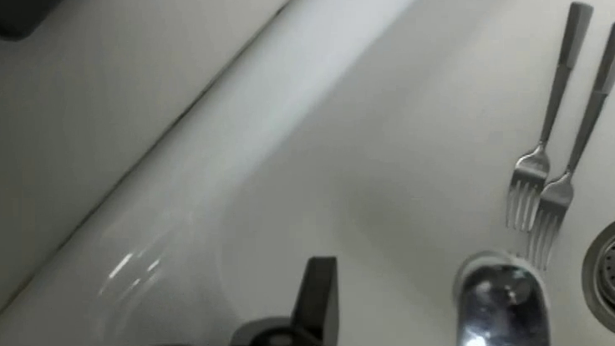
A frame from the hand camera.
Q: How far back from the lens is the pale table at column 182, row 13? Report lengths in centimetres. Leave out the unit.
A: 34.2
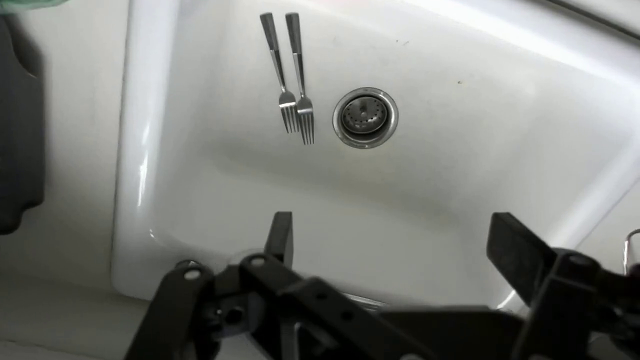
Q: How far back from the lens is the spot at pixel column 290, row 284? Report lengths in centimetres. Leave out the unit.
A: 9.8
